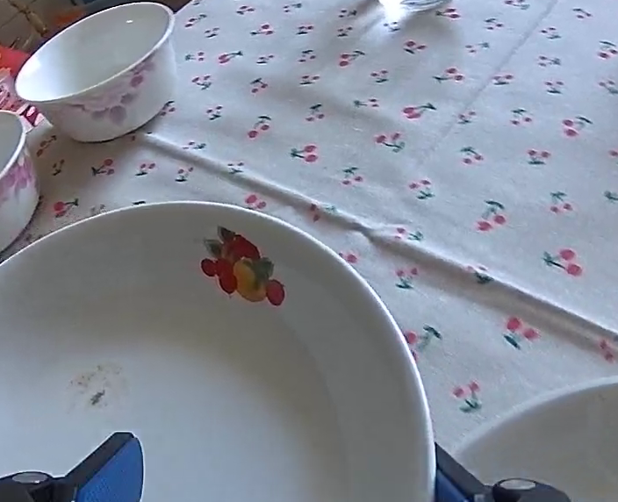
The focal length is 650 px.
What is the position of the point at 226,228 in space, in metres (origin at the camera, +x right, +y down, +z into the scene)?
(-0.022, -0.006, 0.172)

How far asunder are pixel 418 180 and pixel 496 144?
1.82 inches

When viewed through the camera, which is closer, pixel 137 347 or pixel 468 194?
pixel 137 347

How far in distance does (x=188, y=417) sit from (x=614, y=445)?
0.133 m

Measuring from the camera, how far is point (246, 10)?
18.71 inches

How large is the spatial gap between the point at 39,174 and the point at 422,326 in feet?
0.917

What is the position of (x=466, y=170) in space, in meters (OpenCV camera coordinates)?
(0.077, -0.040, 0.313)

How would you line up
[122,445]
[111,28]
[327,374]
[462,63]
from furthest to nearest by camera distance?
[111,28] → [462,63] → [327,374] → [122,445]

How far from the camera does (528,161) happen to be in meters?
0.308

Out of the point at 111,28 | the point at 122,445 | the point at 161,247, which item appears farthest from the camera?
the point at 111,28

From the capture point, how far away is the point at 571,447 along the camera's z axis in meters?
0.188

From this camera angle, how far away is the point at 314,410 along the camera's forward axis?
153 mm

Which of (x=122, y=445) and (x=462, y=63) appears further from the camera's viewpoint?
(x=462, y=63)

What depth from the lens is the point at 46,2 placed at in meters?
1.668

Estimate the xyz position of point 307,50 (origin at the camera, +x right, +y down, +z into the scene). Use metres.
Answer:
(0.000, -0.132, 0.417)

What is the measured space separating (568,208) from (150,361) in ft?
0.662

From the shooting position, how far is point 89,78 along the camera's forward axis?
42.5 centimetres

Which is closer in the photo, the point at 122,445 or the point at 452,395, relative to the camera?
the point at 122,445

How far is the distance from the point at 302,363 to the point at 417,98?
23.6 cm

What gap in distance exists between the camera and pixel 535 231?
28.0 centimetres

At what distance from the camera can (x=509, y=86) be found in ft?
1.136

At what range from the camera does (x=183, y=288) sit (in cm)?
18.0

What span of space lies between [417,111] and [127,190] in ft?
0.558
